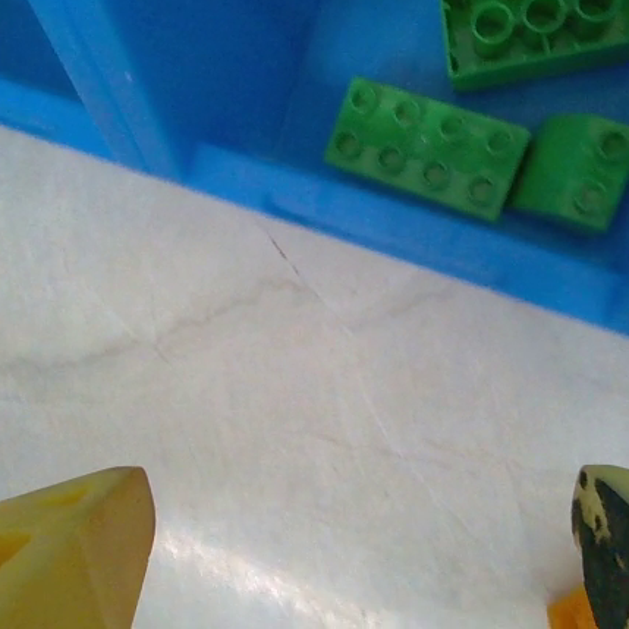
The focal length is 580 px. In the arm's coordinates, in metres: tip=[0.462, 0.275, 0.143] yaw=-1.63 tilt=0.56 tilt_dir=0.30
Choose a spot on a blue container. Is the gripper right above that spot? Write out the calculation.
Blue container: pixel (188, 53)
Where the gripper would land: (431, 393)
Error right in the picture ≈ -0.054 m
Error up in the picture ≈ 0.098 m
Picture right, in the arm's axes = (cos(yaw), sin(yaw)) = (cos(-1.63), sin(-1.63)) = (-0.059, -0.998)
Picture up, in the arm's axes = (-sin(yaw), cos(yaw)) = (0.998, -0.059)
Move = error right × picture right + error up × picture up = -0.054 × (-0.059, -0.998) + 0.098 × (0.998, -0.059) = (0.101, 0.048) m
Goal = tip + move = (0.462, 0.275) + (0.101, 0.048) = (0.563, 0.323) m
Length of the move = √(0.101² + 0.048²) = 0.112 m
Lined up (within 0.02 m)? 0.112 ≥ 0.02, so no
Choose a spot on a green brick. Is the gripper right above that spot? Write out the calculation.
Green brick: pixel (582, 159)
Where the gripper would land: (431, 393)
Error right in the picture ≈ 0.051 m
Error up in the picture ≈ 0.075 m
Picture right, in the arm's axes = (cos(yaw), sin(yaw)) = (cos(-1.63), sin(-1.63)) = (-0.059, -0.998)
Picture up, in the arm's axes = (-sin(yaw), cos(yaw)) = (0.998, -0.059)
Move = error right × picture right + error up × picture up = 0.051 × (-0.059, -0.998) + 0.075 × (0.998, -0.059) = (0.072, -0.055) m
Goal = tip + move = (0.462, 0.275) + (0.072, -0.055) = (0.534, 0.220) m
Length of the move = √(0.072² + (-0.055)²) = 0.091 m
Lined up (within 0.02 m)? 0.091 ≥ 0.02, so no
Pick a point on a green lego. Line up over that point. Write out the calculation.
Green lego: pixel (575, 12)
Where the gripper would land: (431, 393)
Error right in the picture ≈ 0.051 m
Error up in the picture ≈ 0.123 m
Picture right, in the arm's axes = (cos(yaw), sin(yaw)) = (cos(-1.63), sin(-1.63)) = (-0.059, -0.998)
Picture up, in the arm's axes = (-sin(yaw), cos(yaw)) = (0.998, -0.059)
Move = error right × picture right + error up × picture up = 0.051 × (-0.059, -0.998) + 0.123 × (0.998, -0.059) = (0.120, -0.058) m
Goal = tip + move = (0.462, 0.275) + (0.120, -0.058) = (0.582, 0.217) m
Length of the move = √(0.120² + (-0.058)²) = 0.133 m
Lined up to begin with (within 0.02 m)? 0.133 ≥ 0.02, so no
